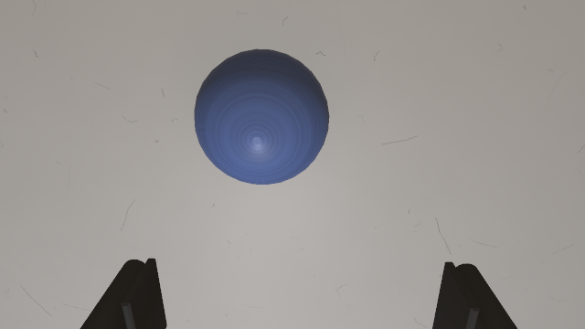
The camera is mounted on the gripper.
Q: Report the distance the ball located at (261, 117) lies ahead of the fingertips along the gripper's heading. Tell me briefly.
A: 7.2 cm in the pointing direction.
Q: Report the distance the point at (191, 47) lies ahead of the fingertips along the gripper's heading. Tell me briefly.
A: 13.6 cm in the pointing direction.
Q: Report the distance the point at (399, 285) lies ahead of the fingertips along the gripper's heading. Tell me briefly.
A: 14.0 cm in the pointing direction.
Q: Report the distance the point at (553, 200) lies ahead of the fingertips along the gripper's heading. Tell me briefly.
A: 14.2 cm in the pointing direction.
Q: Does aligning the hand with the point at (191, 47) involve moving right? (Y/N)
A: N
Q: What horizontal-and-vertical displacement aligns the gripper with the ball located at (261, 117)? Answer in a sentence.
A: I'd say 1.6 cm left and 2.8 cm up.
